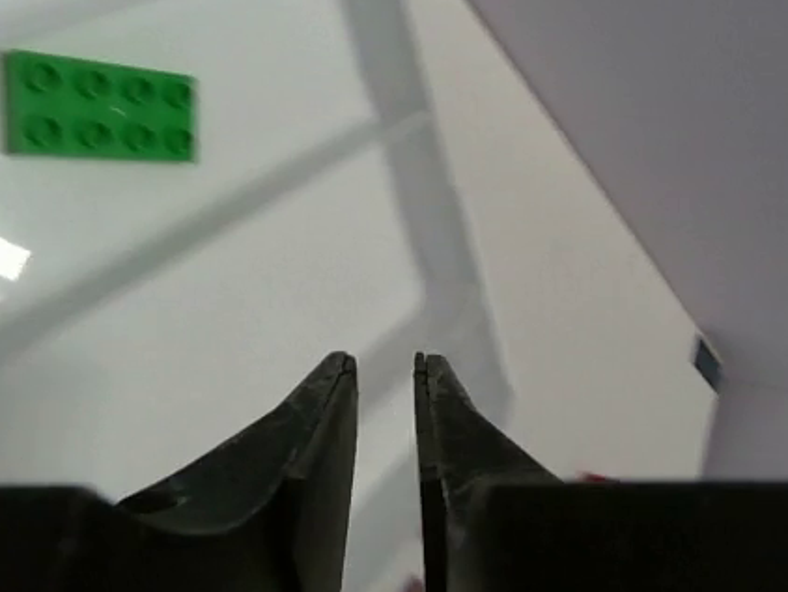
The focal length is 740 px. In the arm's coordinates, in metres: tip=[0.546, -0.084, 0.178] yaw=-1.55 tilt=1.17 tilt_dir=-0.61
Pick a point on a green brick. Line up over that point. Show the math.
Green brick: at (71, 107)
Where the gripper would land: (29, 325)
Gap right in the image ≈ 0.008 m
Gap up in the image ≈ 0.071 m
Image right, in the arm's axes = (cos(yaw), sin(yaw)) = (cos(-1.55), sin(-1.55)) = (0.021, -1.000)
Image up, in the arm's axes = (-sin(yaw), cos(yaw)) = (1.000, 0.021)
Move = gap right * image right + gap up * image up = 0.008 * (0.021, -1.000) + 0.071 * (1.000, 0.021) = (0.071, -0.007) m
New position = tip + move = (0.546, -0.084) + (0.071, -0.007) = (0.617, -0.091) m
Distance to move = sqrt(0.071^2 + (-0.007)^2) = 0.071 m
Already lined up (within 0.02 m)? 0.071 >= 0.02, so no
